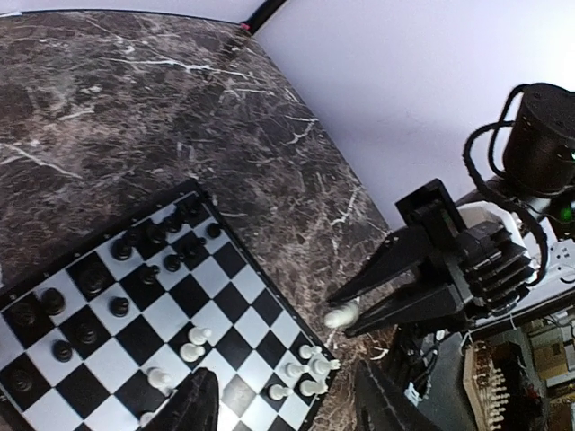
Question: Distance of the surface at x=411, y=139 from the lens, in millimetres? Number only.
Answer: 635

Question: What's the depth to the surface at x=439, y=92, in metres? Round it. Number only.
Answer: 0.56

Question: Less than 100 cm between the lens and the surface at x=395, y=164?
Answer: Yes.

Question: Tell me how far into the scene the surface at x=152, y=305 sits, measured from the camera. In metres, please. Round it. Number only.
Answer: 0.23

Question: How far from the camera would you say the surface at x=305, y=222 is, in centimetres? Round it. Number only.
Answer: 45

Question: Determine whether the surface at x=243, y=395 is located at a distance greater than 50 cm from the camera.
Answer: No.

